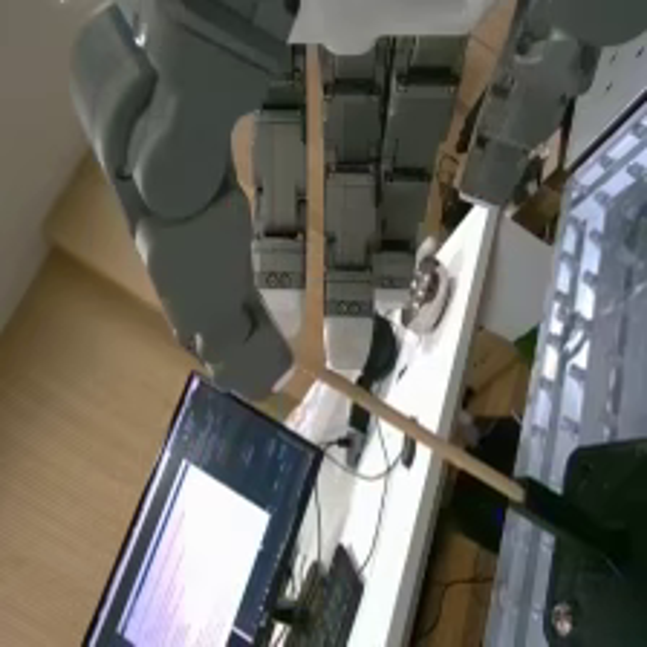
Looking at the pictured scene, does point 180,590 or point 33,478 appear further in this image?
point 33,478

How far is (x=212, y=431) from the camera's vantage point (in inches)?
33.84

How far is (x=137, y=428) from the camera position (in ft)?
8.014

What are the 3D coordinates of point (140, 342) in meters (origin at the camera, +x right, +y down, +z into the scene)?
(-1.221, 0.100, 2.565)

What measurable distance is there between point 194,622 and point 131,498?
1836 mm

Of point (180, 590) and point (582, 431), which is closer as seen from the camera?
point (582, 431)

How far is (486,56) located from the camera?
2873 millimetres

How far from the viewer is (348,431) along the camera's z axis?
0.957m

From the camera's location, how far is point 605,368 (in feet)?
0.724

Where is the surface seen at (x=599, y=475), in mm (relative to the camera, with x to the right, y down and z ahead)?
(123, 52, 177)

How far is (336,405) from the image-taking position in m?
0.963

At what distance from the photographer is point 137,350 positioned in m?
2.551

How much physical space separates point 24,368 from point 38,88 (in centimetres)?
123.4

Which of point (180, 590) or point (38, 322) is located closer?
point (180, 590)

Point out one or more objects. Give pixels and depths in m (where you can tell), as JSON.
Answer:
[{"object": "chopstick", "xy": [420, 434]}, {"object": "lit monitor", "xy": [209, 521], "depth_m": 0.822}, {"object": "white desk", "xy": [440, 376], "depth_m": 0.607}, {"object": "keyboard", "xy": [336, 605], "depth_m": 0.640}]

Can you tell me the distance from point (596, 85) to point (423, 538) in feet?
1.367

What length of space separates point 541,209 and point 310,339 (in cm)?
141.4

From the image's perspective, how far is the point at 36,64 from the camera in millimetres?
1987
